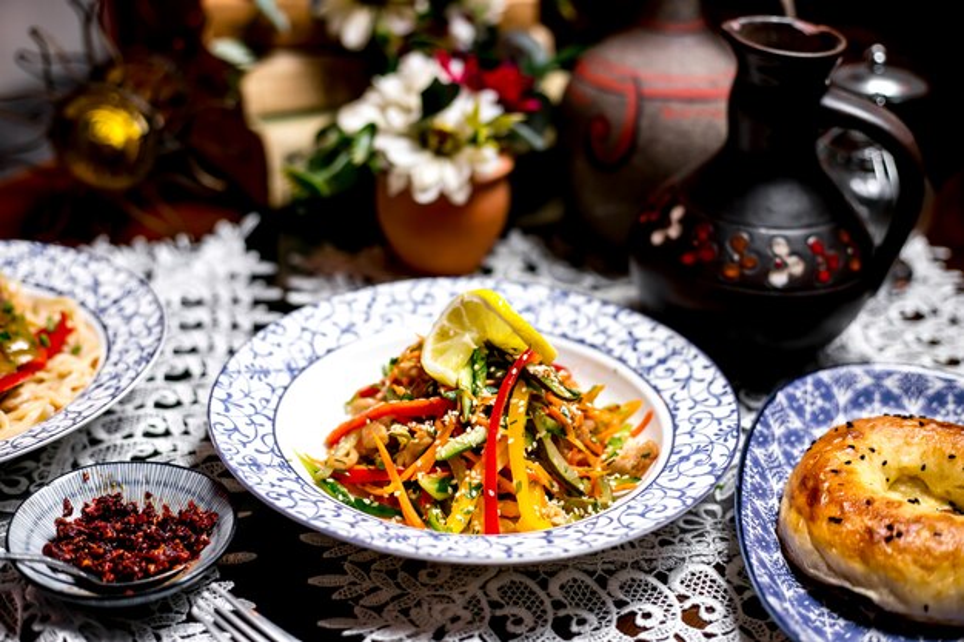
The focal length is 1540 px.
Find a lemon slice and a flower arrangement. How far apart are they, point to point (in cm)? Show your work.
Lemon slice: at (476, 333), depth: about 76.0 cm
Flower arrangement: at (427, 128), depth: about 92.2 cm
Offset across the image: about 12.5 cm
Depth offset = 92.2 - 76.0 = 16.2 cm
Distance = sqrt(offset across the image^2 + depth offset^2) = sqrt(12.5^2 + 16.2^2) = 20.5 cm
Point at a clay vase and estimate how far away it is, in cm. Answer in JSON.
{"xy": [772, 213], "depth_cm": 82.8}
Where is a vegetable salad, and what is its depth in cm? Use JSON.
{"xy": [482, 447], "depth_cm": 72.8}
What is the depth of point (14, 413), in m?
0.760
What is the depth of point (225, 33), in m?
1.025
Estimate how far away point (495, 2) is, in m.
1.028
